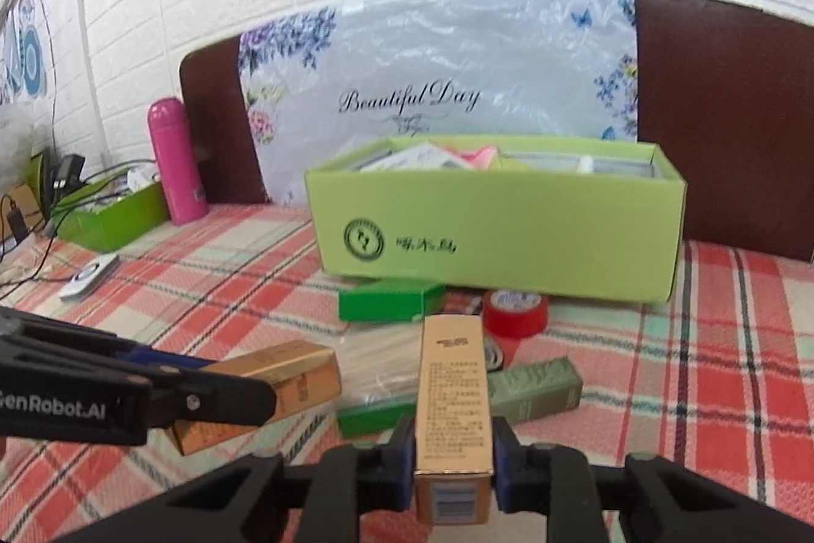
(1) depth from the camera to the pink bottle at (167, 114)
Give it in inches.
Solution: I'd estimate 20.5 in.
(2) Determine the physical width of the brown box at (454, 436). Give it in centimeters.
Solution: Around 2.1 cm, I'd say.
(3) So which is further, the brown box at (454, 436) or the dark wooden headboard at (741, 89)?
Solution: I think the dark wooden headboard.
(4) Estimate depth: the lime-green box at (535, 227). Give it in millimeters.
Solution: 296 mm from the camera.
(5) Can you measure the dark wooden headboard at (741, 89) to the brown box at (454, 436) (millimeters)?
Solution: Just about 404 mm.
